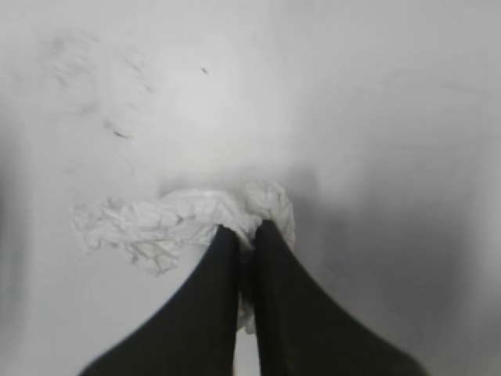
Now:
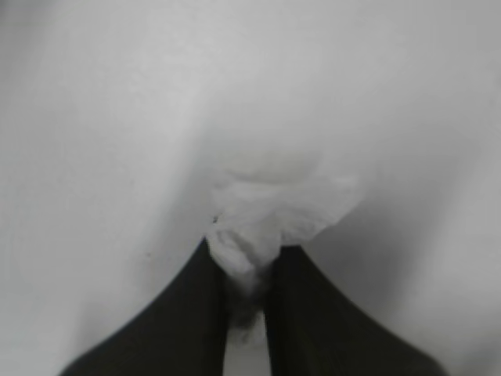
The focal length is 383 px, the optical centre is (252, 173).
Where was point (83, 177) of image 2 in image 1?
out of view
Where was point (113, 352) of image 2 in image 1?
on the gripper
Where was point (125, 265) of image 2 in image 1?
out of view
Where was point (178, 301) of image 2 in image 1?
on the gripper
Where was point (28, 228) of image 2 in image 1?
out of view
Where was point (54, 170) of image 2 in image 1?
out of view
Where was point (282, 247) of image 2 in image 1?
on the gripper
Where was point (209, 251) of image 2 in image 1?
on the gripper
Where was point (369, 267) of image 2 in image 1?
out of view
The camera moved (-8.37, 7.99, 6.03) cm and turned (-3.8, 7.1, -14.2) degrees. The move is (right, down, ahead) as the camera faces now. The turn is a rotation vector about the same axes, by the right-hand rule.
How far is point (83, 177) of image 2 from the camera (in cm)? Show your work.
Match in image 1: out of view, so can't triangulate
Depth by eye: about 12.2 cm
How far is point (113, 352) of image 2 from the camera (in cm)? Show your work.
Match in image 1: it moves with the camera, so can't triangulate
Depth by eye: about 6.0 cm
